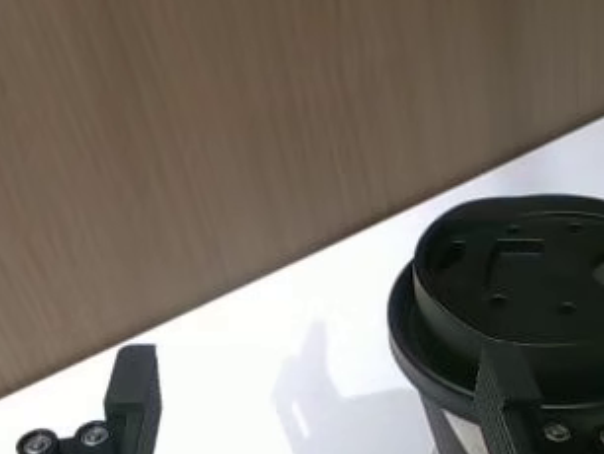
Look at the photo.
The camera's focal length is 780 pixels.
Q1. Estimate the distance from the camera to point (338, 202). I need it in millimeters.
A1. Point (338, 202) sits about 450 millimetres away.

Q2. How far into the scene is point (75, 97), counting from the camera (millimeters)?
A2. It's 343 millimetres away.

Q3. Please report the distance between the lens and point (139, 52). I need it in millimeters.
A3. I'd say 344 millimetres.

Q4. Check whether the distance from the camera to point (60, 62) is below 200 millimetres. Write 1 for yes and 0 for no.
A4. 0

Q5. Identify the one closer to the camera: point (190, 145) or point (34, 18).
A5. Point (34, 18) is closer.

